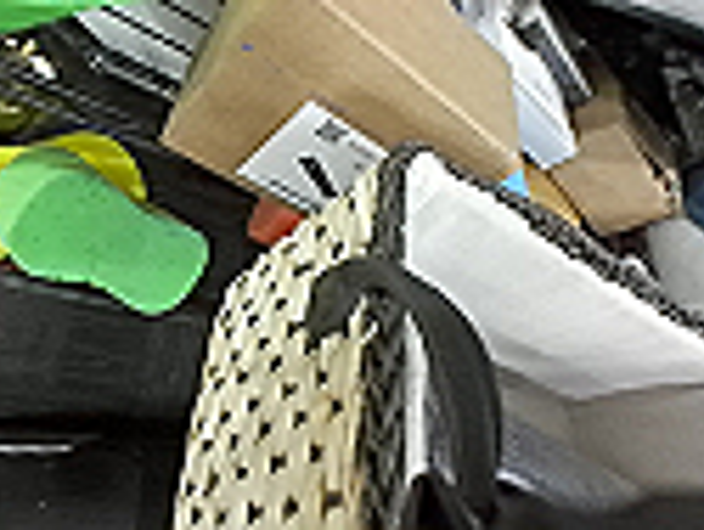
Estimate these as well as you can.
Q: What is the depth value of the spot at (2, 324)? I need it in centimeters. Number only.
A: 70.3
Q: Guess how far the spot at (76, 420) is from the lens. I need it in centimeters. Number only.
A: 73.5
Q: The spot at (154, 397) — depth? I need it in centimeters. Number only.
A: 81.3
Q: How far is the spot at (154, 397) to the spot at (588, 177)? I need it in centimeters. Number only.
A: 70.3
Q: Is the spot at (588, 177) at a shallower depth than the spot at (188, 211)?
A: Yes
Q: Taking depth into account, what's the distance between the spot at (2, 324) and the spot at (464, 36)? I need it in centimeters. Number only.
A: 71.6
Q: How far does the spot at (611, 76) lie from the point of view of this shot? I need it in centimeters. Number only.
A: 51.1
